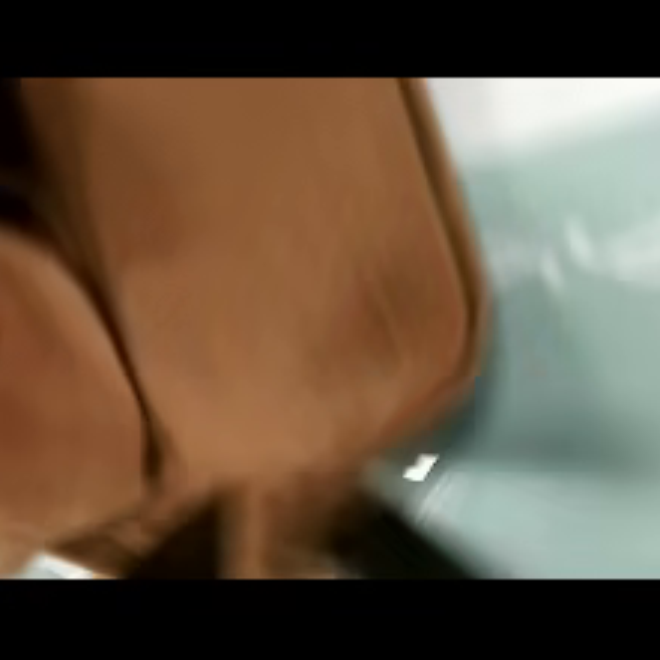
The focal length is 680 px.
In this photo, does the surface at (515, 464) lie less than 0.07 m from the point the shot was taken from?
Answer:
No.
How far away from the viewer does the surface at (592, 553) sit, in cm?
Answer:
About 16.0 cm from the camera.
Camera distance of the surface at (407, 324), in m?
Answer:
Looks like 0.145 m.
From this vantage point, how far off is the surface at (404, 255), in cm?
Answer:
Depth: 13.9 cm.
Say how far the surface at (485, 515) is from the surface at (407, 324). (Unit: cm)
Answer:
Roughly 5.9 cm in a straight line.
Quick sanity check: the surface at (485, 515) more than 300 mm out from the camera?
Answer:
No.
